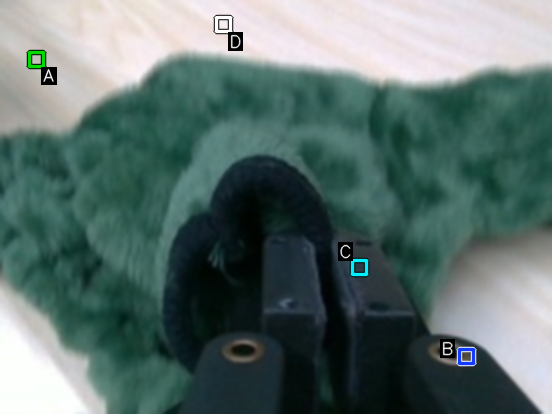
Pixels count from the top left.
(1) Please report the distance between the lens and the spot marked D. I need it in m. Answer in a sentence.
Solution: The spot marked D has a depth from the camera of 0.285 meters.
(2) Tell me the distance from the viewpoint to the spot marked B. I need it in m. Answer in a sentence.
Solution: The spot marked B is at a depth of 0.068 meters.
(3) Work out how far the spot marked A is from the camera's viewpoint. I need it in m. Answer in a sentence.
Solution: The spot marked A sits 0.278 meters from the camera.
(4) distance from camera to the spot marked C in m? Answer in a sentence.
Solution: The camera sees the spot marked C at a depth of 0.087 meters.
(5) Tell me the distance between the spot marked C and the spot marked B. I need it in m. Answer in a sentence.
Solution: The spot marked C and the spot marked B are 0.024 meters apart.
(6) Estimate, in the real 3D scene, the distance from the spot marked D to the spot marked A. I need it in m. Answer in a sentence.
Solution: A straight line from the spot marked D to the spot marked A would be 0.104 meters long.
